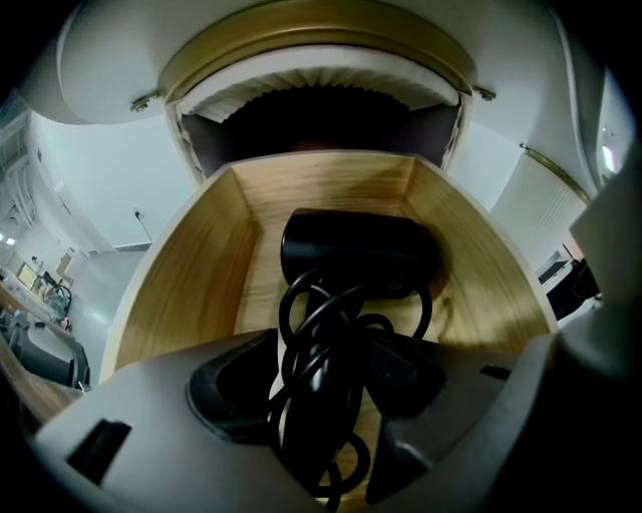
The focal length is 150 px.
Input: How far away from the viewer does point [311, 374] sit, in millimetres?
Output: 76 millimetres.
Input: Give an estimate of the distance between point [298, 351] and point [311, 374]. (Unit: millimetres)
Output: 16 millimetres.
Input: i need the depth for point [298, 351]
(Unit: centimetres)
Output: 8.2 centimetres.
